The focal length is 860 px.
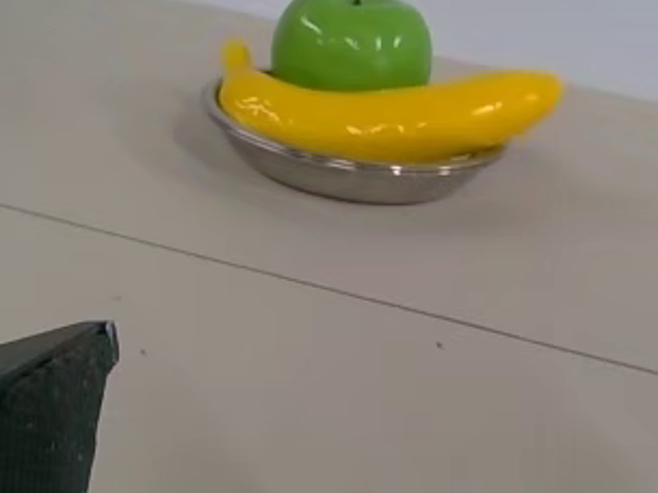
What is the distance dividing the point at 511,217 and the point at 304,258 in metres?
0.119

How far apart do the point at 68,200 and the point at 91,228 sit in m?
0.027

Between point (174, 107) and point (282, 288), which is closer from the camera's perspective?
point (282, 288)

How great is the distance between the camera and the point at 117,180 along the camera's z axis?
379 mm

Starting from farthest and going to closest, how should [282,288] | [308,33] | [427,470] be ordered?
[308,33], [282,288], [427,470]

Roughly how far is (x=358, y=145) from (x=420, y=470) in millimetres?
184

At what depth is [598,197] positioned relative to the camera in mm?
433

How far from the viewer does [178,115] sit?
46.5 centimetres

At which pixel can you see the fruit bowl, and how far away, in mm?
(349, 174), 368 mm

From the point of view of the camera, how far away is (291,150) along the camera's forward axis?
0.367m

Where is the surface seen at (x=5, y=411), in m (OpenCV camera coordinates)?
(-0.028, 0.014, 0.073)

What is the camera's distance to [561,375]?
26.5 cm

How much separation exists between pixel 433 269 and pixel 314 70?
0.122 meters

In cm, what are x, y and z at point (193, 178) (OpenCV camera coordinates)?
(-6.1, -3.0, 39.3)

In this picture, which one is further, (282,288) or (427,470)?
(282,288)

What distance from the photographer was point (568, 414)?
0.243 meters

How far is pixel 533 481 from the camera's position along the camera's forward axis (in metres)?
0.211

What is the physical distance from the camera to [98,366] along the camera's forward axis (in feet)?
0.321
